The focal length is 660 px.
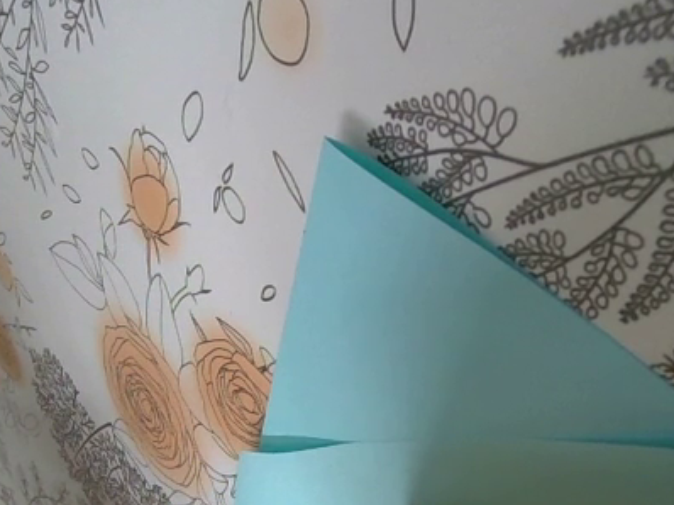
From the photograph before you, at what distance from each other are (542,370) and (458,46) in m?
0.032

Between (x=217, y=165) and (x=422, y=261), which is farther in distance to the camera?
(x=217, y=165)

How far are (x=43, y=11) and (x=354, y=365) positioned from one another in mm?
87

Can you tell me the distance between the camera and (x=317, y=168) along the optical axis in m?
0.082

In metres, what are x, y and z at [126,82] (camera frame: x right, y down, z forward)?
(-0.033, -0.027, 0.111)

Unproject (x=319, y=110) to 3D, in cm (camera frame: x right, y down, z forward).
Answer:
(-0.2, -1.6, 7.9)

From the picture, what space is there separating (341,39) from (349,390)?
4.4cm

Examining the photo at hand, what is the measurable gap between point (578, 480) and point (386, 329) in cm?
2.8

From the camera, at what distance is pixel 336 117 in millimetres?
77

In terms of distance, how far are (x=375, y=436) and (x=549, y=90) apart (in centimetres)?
5.1

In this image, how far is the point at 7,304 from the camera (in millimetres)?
207

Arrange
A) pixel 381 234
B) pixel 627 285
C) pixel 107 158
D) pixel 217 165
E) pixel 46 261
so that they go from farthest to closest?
pixel 46 261 > pixel 107 158 > pixel 217 165 > pixel 381 234 > pixel 627 285

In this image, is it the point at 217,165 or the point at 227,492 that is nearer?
the point at 217,165

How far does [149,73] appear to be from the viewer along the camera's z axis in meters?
0.105

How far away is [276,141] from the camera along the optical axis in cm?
8.6

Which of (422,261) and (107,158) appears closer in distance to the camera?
(422,261)

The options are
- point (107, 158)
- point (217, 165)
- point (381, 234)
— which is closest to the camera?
point (381, 234)

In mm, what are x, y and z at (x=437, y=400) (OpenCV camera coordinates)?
(12, 17, 76)

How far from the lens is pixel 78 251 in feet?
0.491

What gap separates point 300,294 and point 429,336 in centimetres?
2.3

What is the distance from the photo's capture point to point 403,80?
68 mm

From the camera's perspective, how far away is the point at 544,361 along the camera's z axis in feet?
0.208

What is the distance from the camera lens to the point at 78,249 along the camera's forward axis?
149 mm
